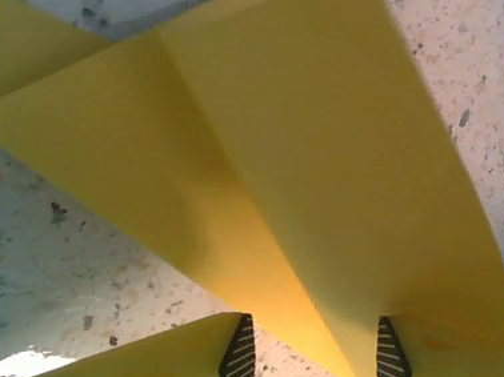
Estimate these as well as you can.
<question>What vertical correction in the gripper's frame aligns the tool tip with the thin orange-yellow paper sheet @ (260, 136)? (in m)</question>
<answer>up: 0.033 m</answer>
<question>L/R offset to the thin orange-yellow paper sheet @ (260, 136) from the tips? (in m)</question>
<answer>left: 0.010 m</answer>
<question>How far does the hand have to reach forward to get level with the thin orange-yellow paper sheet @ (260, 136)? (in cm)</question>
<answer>1.5 cm</answer>
